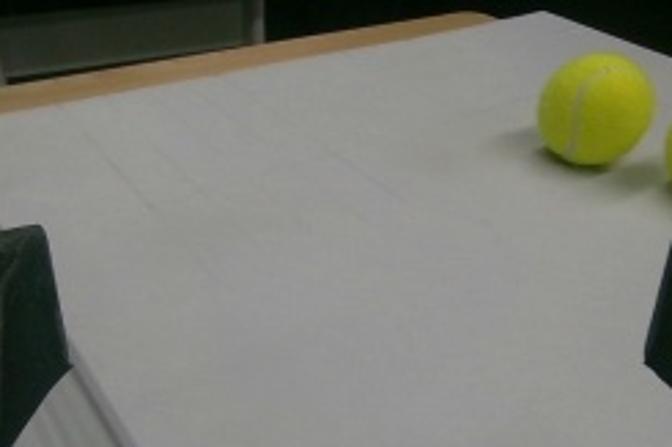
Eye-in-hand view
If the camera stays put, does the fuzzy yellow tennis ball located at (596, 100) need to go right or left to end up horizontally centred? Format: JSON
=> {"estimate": "left"}
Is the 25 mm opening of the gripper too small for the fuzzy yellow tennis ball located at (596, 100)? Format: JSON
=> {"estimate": true}
